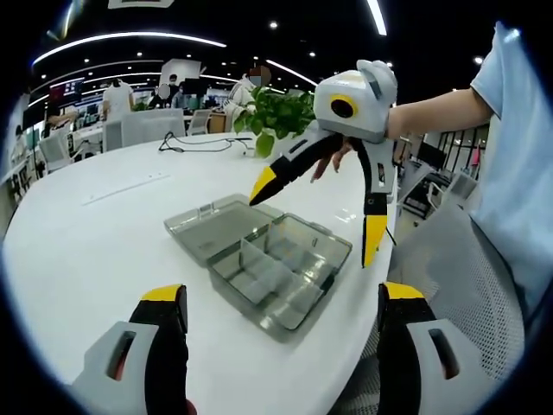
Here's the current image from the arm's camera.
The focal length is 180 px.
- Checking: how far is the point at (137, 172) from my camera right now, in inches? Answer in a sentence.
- In camera coordinates, the point at (137, 172) has a depth of 17.0 inches.
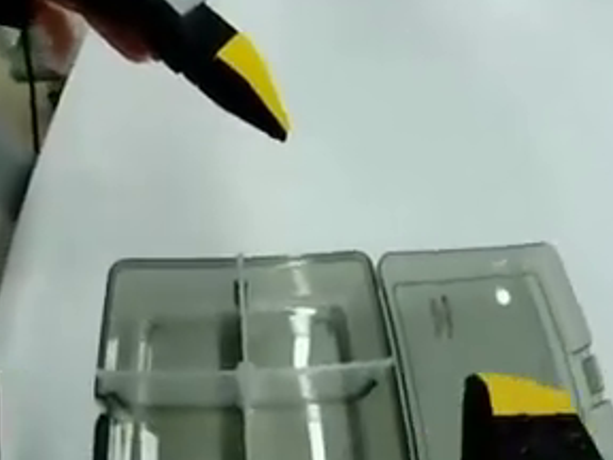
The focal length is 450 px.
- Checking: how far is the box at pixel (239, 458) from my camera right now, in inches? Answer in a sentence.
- In camera coordinates, the box at pixel (239, 458) has a depth of 7.1 inches.
